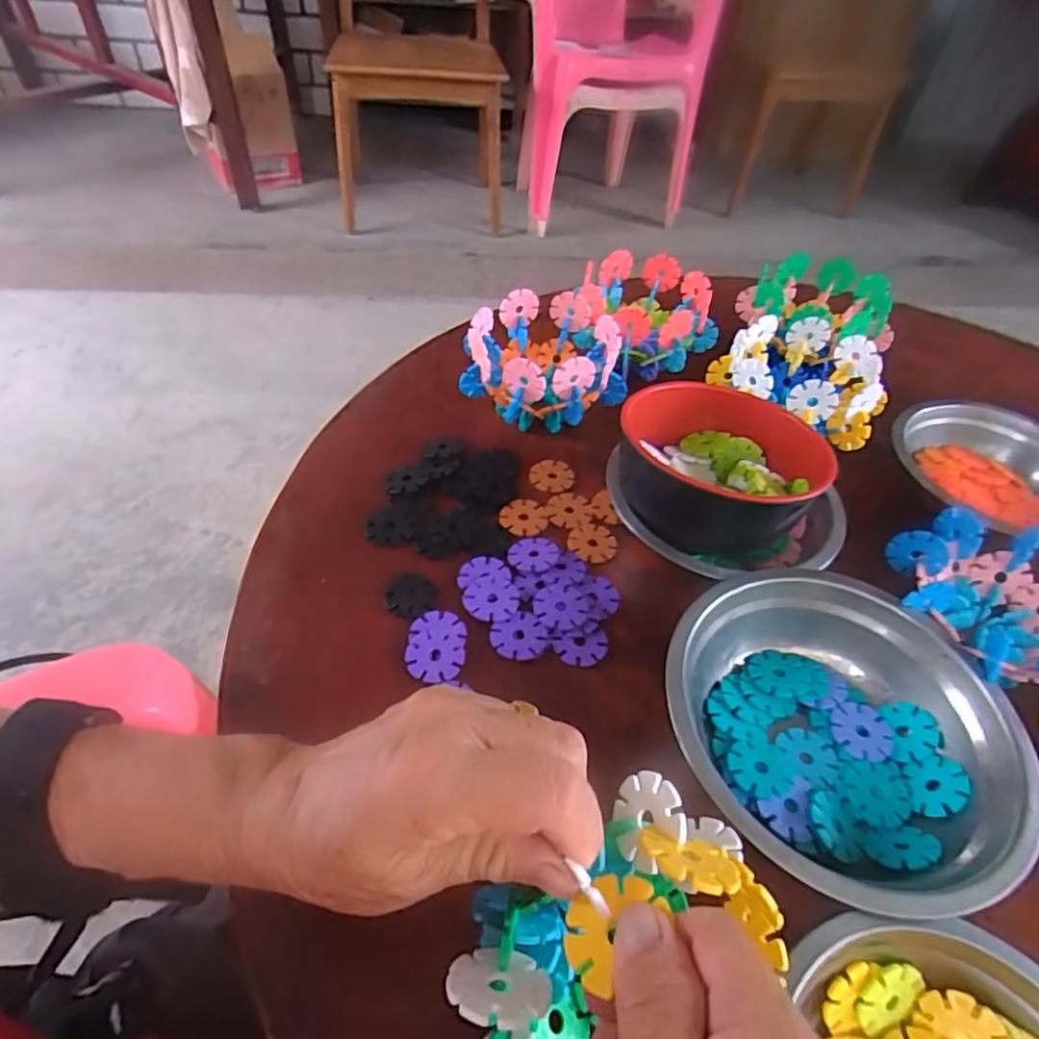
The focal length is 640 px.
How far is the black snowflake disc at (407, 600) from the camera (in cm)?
38.2
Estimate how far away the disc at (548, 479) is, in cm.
46.3
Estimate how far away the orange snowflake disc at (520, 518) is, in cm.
43.4
